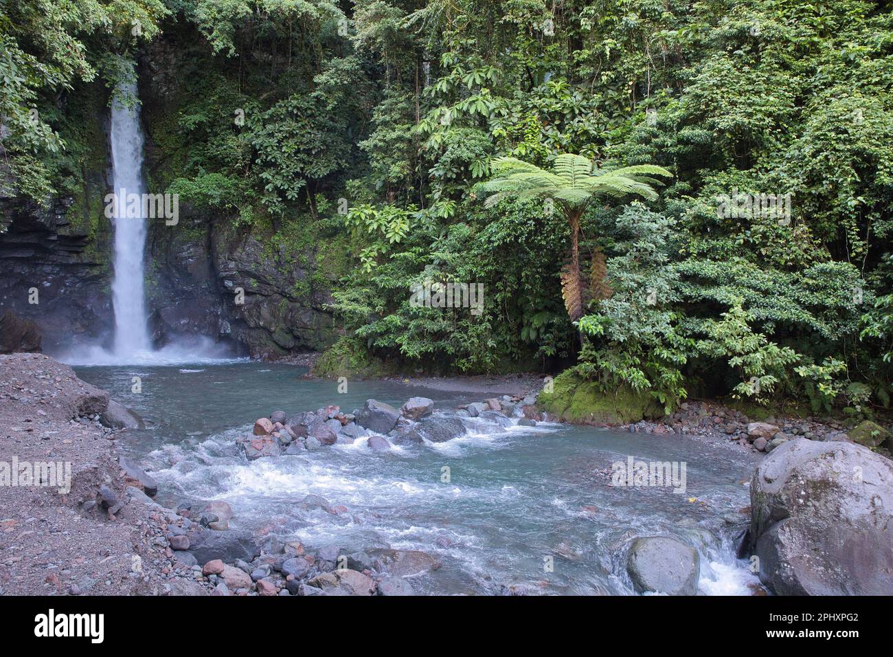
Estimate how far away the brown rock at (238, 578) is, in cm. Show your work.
Edges: (221, 572), (252, 587)
True span ≈ 29.8 cm
Span in the image = √((252 − 221)² + (587 − 572)²) = 34 px
Focal length ≈ 560 px
Distance = focal length × true span / span in the image = 560 × 29.8 / 34 = 490.8 cm
